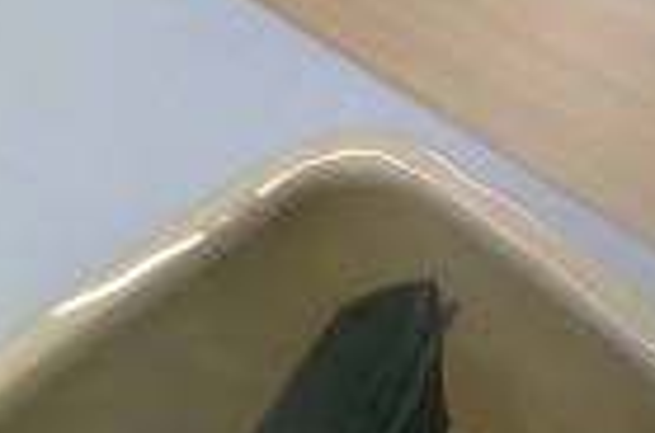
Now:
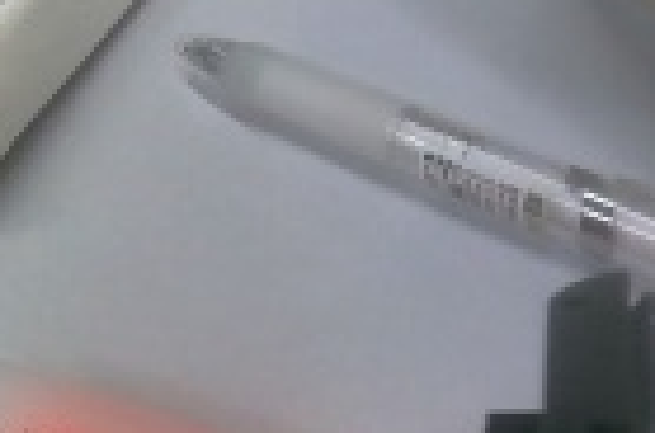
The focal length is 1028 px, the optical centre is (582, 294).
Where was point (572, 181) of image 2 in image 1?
out of view
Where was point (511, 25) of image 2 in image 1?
out of view
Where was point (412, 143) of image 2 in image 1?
out of view
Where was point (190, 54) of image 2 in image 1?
out of view
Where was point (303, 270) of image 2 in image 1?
out of view
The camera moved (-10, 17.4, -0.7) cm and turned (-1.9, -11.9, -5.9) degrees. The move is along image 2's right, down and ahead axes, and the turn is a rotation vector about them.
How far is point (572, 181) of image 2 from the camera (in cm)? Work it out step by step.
Match in image 1: out of view, so can't triangulate
Depth ≈ 15.8 cm
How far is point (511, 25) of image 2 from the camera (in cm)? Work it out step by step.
Match in image 1: out of view, so can't triangulate
Depth ≈ 19.1 cm
